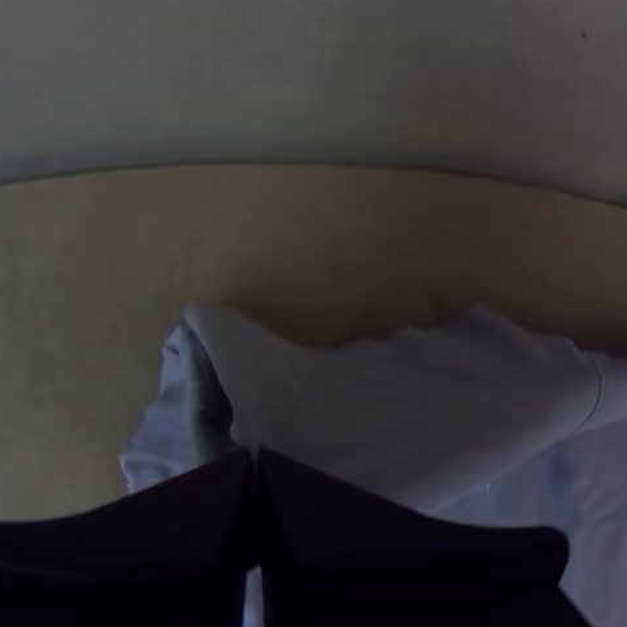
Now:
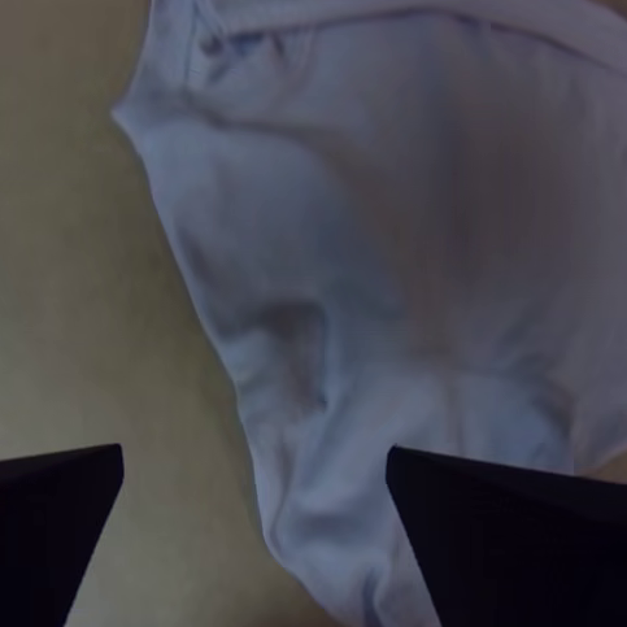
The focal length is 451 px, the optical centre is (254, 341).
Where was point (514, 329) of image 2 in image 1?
out of view
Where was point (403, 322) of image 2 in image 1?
out of view
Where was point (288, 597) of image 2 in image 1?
out of view
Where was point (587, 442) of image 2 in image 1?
out of view
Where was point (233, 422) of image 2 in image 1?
out of view
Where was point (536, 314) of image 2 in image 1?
out of view
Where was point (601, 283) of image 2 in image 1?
out of view
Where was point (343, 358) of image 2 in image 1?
out of view
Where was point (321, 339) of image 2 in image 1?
out of view
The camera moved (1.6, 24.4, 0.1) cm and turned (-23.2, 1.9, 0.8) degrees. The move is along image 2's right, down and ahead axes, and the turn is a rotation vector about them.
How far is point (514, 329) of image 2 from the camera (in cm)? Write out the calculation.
Same point in image 1: out of view, so can't triangulate
Estimated depth ≈ 20.3 cm
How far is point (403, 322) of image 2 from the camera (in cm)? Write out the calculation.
Same point in image 1: out of view, so can't triangulate
Estimated depth ≈ 19.5 cm
